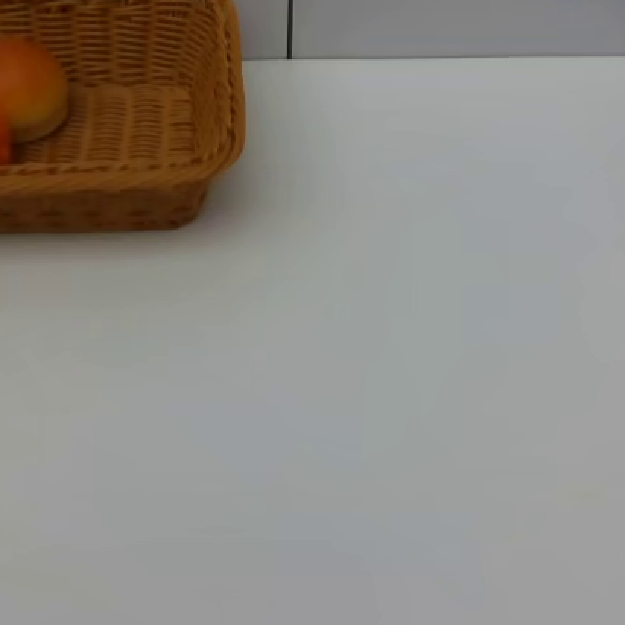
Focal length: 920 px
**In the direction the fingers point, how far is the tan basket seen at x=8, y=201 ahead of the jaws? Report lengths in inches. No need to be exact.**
approximately 15 inches

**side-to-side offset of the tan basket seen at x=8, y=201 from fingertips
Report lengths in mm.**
left 133 millimeters

